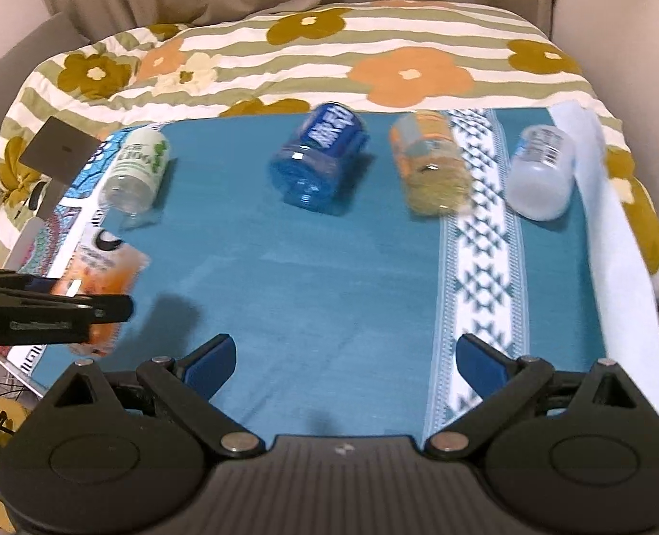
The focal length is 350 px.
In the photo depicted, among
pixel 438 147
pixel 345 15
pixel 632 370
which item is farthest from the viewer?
pixel 345 15

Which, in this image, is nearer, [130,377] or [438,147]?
[130,377]

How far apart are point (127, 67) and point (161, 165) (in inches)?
45.24

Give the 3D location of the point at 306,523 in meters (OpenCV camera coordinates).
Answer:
(-0.004, 0.035, 0.040)

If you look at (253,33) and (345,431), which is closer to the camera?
(345,431)

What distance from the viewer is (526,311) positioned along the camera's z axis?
242 mm

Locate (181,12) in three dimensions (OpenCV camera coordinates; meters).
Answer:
(-0.699, -1.161, 1.227)

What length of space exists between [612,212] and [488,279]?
119 millimetres

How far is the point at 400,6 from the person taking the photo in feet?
3.051

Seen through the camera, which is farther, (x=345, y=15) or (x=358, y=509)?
(x=345, y=15)

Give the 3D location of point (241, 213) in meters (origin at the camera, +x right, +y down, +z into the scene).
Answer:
(-0.087, -0.052, 0.340)

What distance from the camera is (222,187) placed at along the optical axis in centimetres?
36.5

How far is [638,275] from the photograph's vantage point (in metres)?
0.178

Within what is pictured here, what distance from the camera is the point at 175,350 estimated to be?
0.276 m

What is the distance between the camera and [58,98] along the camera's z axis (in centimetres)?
89.0

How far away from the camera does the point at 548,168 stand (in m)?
0.236

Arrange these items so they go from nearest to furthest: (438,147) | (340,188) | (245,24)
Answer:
(438,147), (340,188), (245,24)

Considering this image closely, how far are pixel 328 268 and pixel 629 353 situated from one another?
0.238m

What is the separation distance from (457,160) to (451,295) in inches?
4.18

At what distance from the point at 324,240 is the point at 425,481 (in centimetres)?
26.7

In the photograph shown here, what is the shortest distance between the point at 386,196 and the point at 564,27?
4.031 ft

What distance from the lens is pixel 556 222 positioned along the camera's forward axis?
0.274m

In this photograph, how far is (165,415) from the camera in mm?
71
